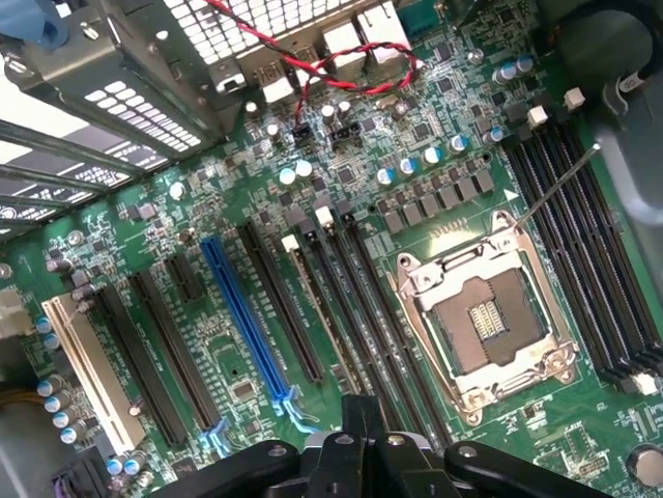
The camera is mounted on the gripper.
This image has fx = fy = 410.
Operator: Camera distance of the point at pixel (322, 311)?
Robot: 21.5 cm.
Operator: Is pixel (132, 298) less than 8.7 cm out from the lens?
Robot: No.
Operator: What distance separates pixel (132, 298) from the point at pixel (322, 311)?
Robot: 10.1 cm.
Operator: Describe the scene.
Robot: A green computer motherboard sits inside an open metal case, with a processor socket in a metal frame and long black slots on either side of it. Further left are more expansion slots, one blue and one cream, and a twisted red and black wire runs across the top. A black gripper reaches in from the bottom edge.
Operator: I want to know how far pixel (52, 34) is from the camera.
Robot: 9.7 cm.
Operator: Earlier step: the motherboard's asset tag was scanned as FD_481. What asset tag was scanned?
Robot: The scanned asset tag was FD_481.
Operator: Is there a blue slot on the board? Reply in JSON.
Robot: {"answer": "yes"}
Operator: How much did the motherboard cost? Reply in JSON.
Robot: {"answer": null, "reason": "The price can't be told from the photo."}
